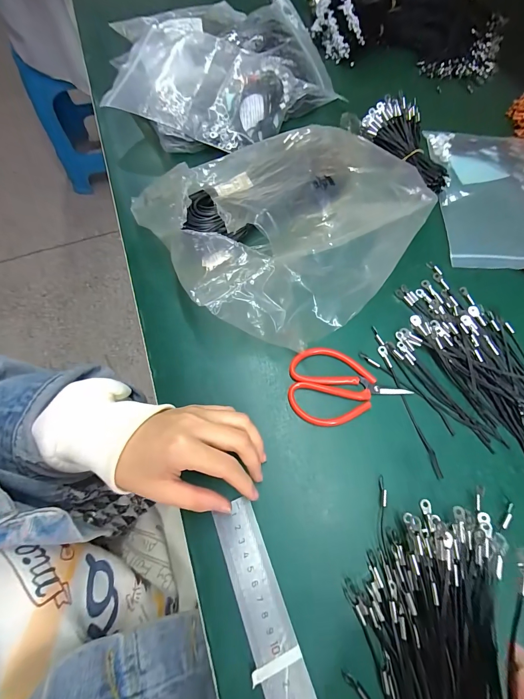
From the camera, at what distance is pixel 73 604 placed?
231 millimetres

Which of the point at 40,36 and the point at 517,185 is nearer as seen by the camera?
the point at 517,185

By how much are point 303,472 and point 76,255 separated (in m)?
1.32

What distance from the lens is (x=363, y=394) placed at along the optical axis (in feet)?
0.99

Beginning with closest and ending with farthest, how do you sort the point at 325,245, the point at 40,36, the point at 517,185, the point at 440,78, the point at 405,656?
1. the point at 405,656
2. the point at 325,245
3. the point at 517,185
4. the point at 440,78
5. the point at 40,36

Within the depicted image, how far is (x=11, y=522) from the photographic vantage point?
0.673 feet

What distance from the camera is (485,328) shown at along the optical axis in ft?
1.06

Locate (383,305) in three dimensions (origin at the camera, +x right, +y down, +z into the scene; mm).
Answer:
(135, -50, 340)

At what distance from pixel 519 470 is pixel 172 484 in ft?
0.96

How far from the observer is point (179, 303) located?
0.35m

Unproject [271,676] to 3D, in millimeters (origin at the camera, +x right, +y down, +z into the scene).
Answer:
(8, 225, 237)

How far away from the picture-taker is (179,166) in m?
0.33

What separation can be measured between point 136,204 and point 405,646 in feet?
1.51

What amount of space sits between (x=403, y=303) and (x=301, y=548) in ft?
0.84

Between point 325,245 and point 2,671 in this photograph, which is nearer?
point 2,671

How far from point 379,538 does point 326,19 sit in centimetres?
72.6

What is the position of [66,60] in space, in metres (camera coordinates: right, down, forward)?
(-0.564, -0.841, 0.896)

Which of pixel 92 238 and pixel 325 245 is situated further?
pixel 92 238

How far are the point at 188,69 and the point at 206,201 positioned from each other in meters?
0.24

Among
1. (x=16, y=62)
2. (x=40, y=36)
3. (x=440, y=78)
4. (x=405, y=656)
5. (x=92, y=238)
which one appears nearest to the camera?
(x=405, y=656)

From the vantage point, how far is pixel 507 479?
27.5 cm

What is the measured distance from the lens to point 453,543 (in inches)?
9.54

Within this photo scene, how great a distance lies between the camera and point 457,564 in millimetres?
237
